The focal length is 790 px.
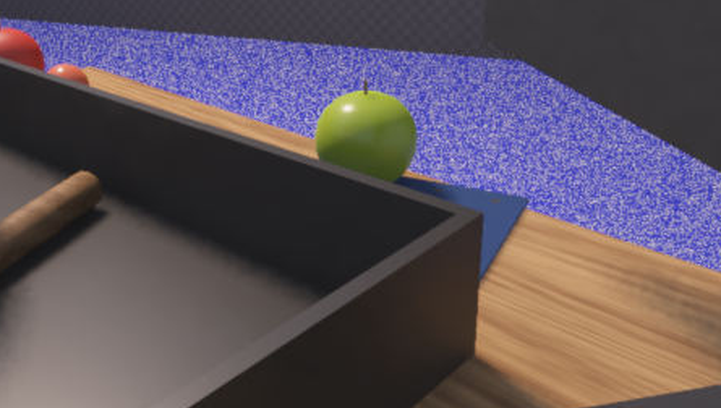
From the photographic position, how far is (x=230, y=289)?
0.430 meters

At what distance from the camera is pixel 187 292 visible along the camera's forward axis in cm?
42.7

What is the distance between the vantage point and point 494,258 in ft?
1.535

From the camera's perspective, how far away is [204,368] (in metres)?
0.368

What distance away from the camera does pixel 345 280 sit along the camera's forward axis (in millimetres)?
415

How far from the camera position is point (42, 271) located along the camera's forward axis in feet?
1.462

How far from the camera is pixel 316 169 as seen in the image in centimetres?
40.0

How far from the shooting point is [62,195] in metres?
0.483

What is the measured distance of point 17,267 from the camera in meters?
0.449
